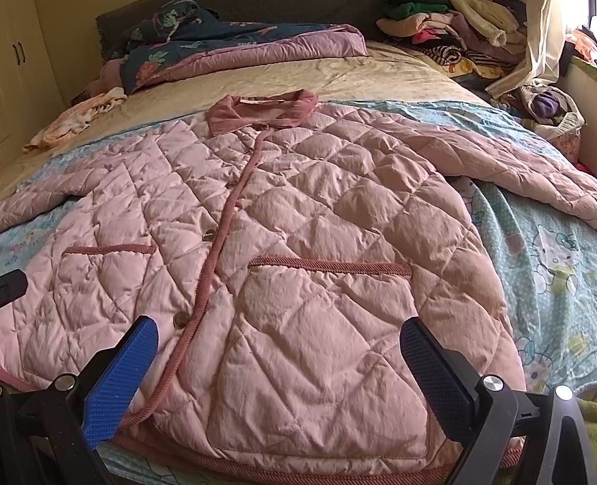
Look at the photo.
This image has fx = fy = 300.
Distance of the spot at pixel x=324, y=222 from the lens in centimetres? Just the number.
29.2
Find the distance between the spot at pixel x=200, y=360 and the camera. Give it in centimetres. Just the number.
19.0
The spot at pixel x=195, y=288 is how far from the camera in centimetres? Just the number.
24.1
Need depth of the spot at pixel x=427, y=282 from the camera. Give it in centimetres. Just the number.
23.2
